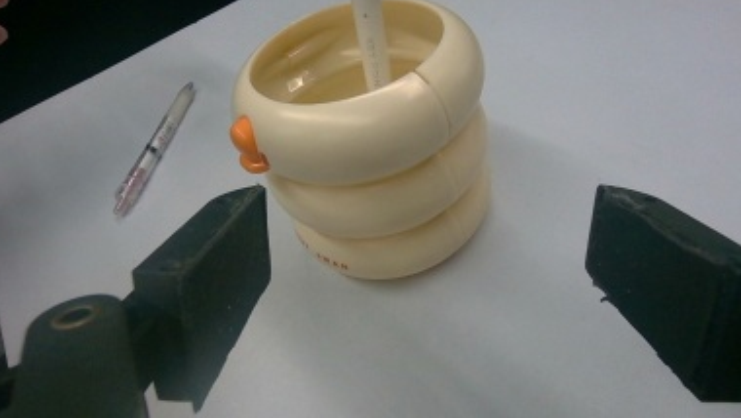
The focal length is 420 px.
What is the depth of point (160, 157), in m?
0.312
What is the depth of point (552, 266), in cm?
18.7
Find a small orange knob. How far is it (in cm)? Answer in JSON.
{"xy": [242, 131], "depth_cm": 14.7}
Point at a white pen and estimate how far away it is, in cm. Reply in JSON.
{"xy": [129, 190], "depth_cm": 28.3}
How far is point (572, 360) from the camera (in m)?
0.159
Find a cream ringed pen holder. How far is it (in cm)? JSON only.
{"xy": [371, 159], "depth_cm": 13.9}
